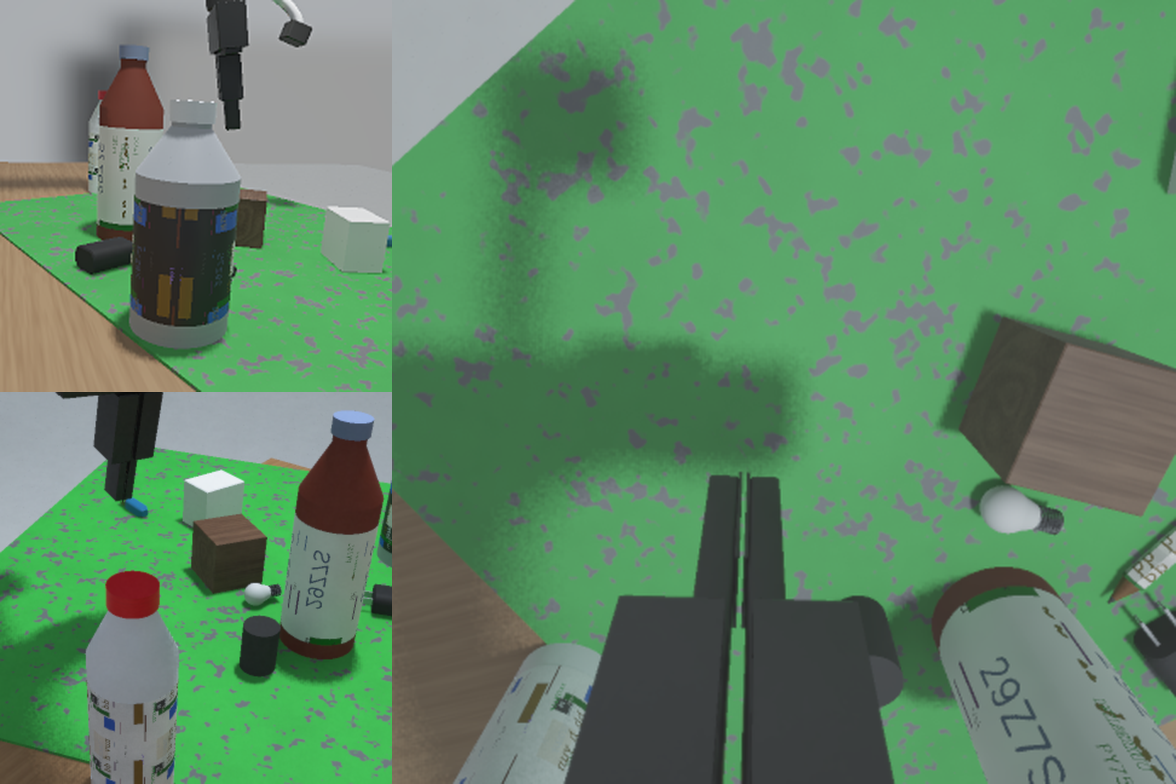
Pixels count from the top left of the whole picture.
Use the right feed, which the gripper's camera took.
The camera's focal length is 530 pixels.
depth at the bulb near x=1019, y=513	23.8cm.
estimated 3D distance, the block near x=1080, y=416 to the bulb near x=1019, y=513	6.6cm.
lens-to-pixel x=926, y=53 distance	20.2cm.
dist pixel x=983, y=115 to pixel x=442, y=249	22.6cm.
depth reading for the block near x=1080, y=416	18.9cm.
pixel x=977, y=612 z-depth	24.9cm.
